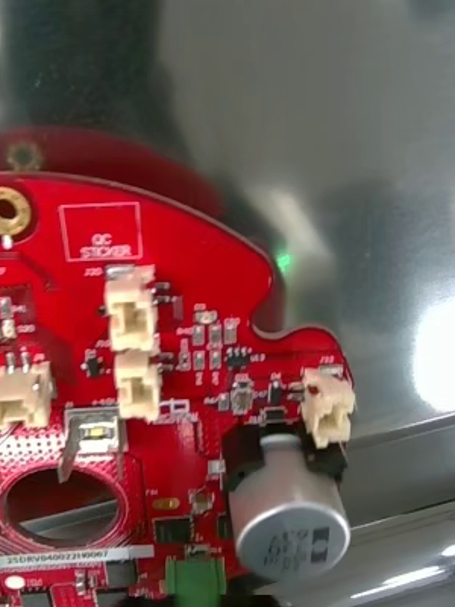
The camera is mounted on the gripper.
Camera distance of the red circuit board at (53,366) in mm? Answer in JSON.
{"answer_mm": 81}

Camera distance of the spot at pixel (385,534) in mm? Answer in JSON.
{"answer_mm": 131}

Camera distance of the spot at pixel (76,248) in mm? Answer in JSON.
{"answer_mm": 73}

